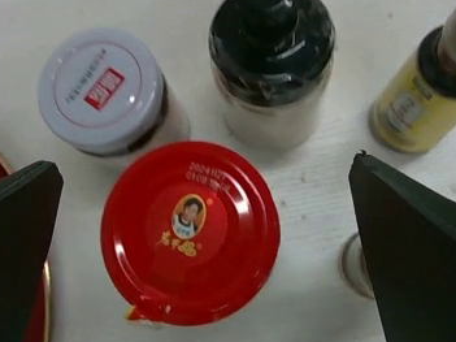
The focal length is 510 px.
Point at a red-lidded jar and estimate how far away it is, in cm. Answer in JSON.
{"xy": [190, 216], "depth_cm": 18.5}
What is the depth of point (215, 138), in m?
0.334
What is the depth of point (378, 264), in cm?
12.3
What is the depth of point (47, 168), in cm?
14.0
